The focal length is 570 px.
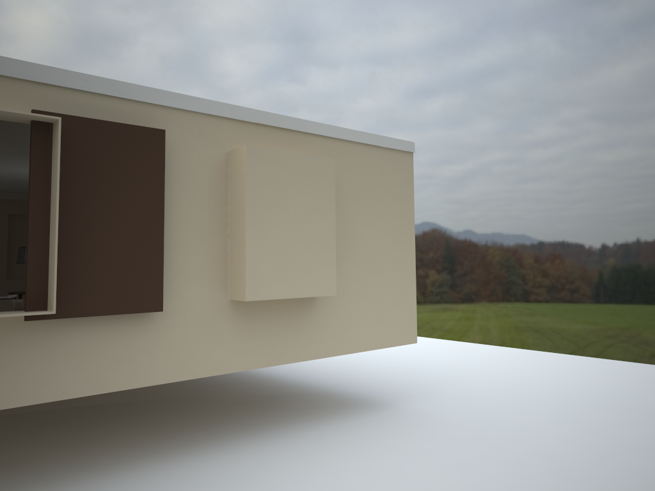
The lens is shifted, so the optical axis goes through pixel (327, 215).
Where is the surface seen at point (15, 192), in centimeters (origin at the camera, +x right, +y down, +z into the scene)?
(-626, -46, 1135)

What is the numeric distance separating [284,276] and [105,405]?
10.9 ft

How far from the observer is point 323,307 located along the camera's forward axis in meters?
5.80

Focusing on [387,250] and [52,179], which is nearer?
[52,179]

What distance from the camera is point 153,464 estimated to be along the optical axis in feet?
15.7

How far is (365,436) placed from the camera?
216 inches

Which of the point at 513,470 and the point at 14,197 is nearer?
the point at 513,470

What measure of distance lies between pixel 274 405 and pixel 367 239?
231 cm

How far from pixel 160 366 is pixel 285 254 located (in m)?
1.42

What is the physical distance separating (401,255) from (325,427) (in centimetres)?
210

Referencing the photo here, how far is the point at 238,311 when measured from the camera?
16.8 feet

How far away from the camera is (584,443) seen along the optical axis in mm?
5228

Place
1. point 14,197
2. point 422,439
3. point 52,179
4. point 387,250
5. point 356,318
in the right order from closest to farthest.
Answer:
point 52,179 → point 422,439 → point 356,318 → point 387,250 → point 14,197

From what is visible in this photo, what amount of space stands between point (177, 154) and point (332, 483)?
2.93 metres

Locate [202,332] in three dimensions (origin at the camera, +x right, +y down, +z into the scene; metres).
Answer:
(-1.08, 1.01, 4.87)

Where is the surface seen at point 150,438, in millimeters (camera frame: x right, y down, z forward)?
(-1713, 2168, 5485)

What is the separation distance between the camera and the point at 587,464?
469cm

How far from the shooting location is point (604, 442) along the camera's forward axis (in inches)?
206

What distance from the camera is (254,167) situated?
16.4ft

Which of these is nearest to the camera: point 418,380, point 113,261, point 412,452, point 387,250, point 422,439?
point 113,261

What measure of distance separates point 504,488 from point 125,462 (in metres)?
3.11

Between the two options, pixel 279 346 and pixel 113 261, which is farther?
pixel 279 346

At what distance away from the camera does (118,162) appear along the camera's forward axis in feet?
14.3
